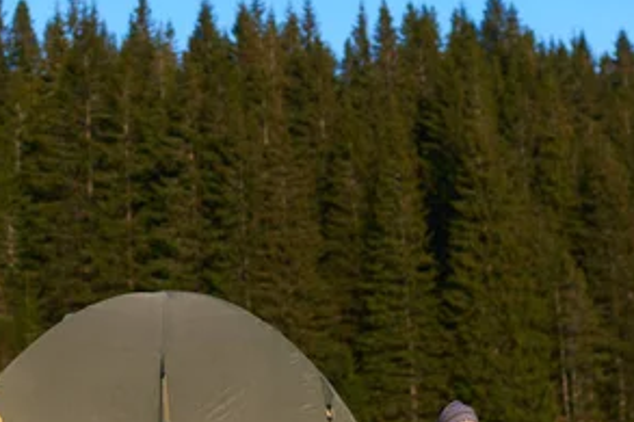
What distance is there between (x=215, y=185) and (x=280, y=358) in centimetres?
5576

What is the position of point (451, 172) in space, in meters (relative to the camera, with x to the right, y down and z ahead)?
(9.06, -2.62, 78.66)

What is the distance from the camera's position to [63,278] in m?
63.2

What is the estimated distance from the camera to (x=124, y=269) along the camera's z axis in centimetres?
6388

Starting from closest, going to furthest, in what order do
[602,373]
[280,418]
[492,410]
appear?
[280,418], [492,410], [602,373]

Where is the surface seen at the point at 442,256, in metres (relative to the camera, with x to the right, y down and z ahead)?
(8.01, 2.92, 74.11)

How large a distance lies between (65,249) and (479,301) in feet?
76.0

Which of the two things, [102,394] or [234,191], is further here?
[234,191]

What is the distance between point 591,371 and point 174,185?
26.8 metres

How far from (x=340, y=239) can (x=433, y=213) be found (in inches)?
498

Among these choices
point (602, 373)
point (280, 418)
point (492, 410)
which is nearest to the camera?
point (280, 418)

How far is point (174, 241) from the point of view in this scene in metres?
62.8

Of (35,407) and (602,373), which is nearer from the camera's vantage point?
(35,407)

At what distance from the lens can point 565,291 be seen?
69.2 m

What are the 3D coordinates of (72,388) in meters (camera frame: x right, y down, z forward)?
(-2.48, 1.80, 11.51)

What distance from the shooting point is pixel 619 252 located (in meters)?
75.1

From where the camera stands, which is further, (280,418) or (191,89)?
(191,89)

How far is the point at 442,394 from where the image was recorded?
59.7 metres

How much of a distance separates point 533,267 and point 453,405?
57.1 metres

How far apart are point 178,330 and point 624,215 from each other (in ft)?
226

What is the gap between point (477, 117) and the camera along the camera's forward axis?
7178 cm

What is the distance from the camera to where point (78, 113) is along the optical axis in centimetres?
7184

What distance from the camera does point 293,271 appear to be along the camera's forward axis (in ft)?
208
